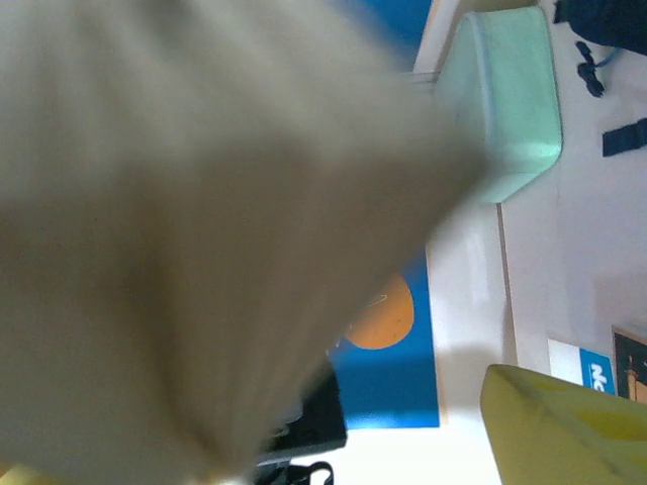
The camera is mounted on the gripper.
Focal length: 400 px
If I'm looking through this camera, how far away is the surface at (509, 440)? Give it in centimeters. Leave out the unit. -> 8.1
If I'm looking through this camera, how far away is the surface at (505, 363)? Give it in centimeters. Leave out the unit. -> 71.2
If I'm looking through this camera, how far away is the surface at (573, 136)? Give it in centimeters. Leave out the unit. -> 45.8
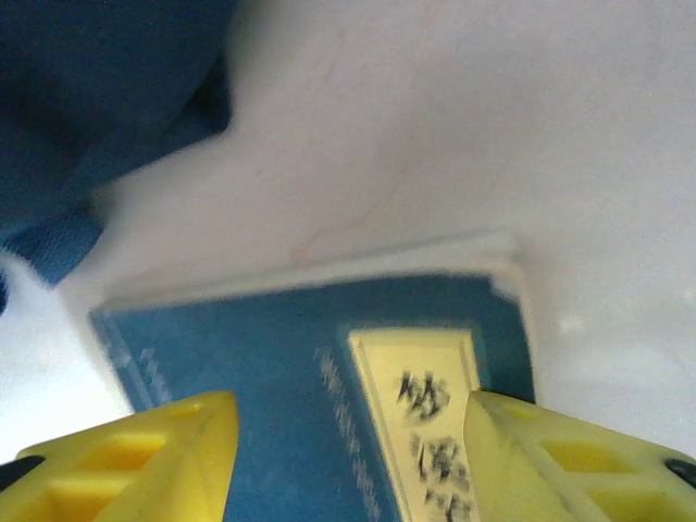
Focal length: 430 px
If I'm looking through this camera, how far away is the surface at (248, 286)? Give it in centimeters. Leave out the unit. -> 12.4
If I'm looking through this camera, how far away is the surface at (679, 79)? Give it in centimeters. Leave out the unit. -> 8.2
If I'm looking through this camera, how far away is the surface at (567, 332)? Give it in centimeters. Leave out the unit. -> 10.4
